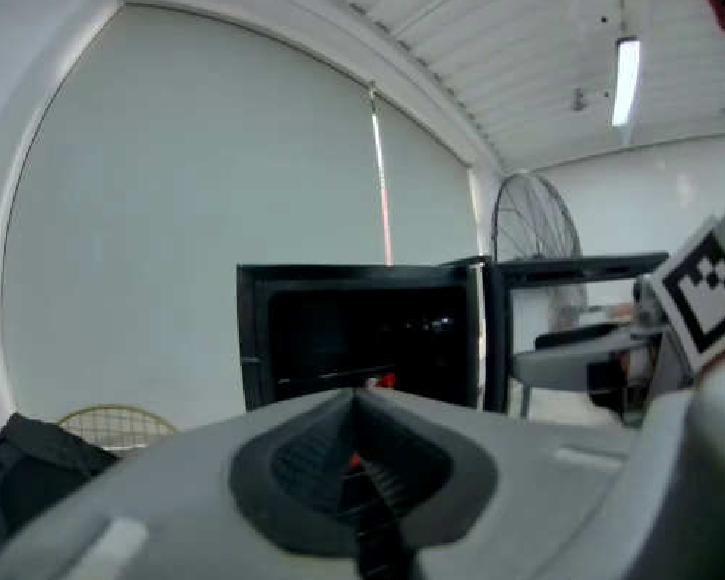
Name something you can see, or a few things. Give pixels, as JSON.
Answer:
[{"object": "fridge", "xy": [359, 336]}]

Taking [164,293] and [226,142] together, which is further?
[226,142]

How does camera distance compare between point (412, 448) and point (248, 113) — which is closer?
point (412, 448)

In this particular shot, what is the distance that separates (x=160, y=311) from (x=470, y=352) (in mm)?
894

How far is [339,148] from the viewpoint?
113.1 cm

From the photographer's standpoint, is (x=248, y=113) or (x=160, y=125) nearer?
(x=160, y=125)

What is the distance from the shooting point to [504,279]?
331 millimetres

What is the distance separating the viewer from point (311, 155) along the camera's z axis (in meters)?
1.000

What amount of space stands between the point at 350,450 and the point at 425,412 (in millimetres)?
51

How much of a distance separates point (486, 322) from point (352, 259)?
86.6 cm

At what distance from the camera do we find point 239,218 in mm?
765

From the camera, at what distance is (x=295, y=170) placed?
3.074 feet

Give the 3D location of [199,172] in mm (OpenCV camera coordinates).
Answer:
(-622, -455, 653)

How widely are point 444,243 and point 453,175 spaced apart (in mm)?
978

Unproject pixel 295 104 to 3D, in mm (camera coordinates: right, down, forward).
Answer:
(-351, -1013, 940)

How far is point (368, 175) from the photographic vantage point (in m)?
1.275

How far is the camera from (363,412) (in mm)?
101

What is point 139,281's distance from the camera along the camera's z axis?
52.5 cm
